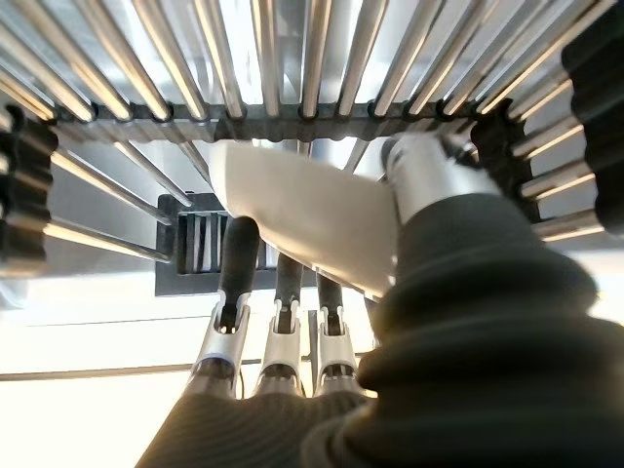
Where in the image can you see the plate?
(310, 217)

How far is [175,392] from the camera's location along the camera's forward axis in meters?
0.382

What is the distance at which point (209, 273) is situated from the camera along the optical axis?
0.244 m

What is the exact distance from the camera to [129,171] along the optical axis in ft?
0.854

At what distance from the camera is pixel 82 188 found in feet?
0.831

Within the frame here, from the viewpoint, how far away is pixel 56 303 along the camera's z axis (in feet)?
0.816

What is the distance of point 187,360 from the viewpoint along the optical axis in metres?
0.383

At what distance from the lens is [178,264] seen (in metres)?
0.242

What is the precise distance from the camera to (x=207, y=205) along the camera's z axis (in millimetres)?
244
